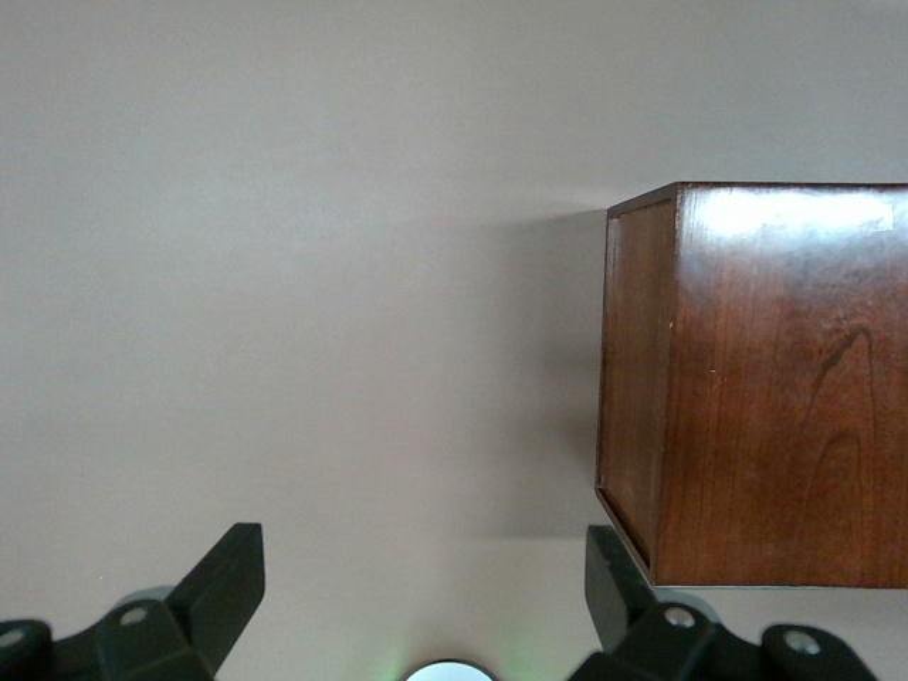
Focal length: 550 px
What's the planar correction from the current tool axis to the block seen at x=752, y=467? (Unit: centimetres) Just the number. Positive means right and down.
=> (25.7, 6.5)
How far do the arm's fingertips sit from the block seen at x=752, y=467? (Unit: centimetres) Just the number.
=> 39.4
